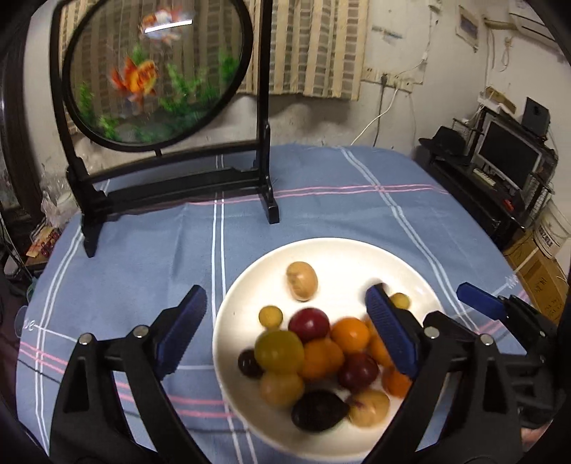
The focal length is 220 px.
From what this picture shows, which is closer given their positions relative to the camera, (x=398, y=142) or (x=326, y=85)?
(x=326, y=85)

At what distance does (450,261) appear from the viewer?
11.00 inches

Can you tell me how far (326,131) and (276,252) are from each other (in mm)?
905

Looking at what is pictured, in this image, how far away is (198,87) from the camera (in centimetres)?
24.5

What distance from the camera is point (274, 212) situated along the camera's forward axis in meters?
0.34

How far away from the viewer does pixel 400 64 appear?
774mm

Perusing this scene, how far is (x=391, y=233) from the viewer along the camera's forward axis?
323 millimetres

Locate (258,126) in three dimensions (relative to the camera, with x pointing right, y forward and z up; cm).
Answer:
(-4.2, 31.3, 15.4)

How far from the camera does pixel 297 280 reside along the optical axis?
21.9cm

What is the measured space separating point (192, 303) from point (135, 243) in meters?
0.27

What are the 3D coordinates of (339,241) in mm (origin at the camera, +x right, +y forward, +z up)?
(69, 274, -19)

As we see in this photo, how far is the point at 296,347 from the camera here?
0.15 meters

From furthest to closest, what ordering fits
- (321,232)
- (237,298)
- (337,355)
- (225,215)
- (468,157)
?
(468,157)
(225,215)
(321,232)
(237,298)
(337,355)

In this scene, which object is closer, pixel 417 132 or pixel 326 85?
pixel 326 85

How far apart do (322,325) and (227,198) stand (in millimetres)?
288

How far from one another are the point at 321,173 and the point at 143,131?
1.128 feet

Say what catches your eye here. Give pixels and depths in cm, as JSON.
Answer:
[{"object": "yellow-green fruit", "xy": [278, 352], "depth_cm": 14.1}, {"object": "goldfish screen", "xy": [153, 71], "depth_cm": 20.3}, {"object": "tan fruit", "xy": [302, 285], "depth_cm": 21.8}, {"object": "blue striped cloth", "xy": [321, 200], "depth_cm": 38.0}, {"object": "red plum", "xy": [309, 324], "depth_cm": 18.4}]

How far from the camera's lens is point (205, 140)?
2.951 ft
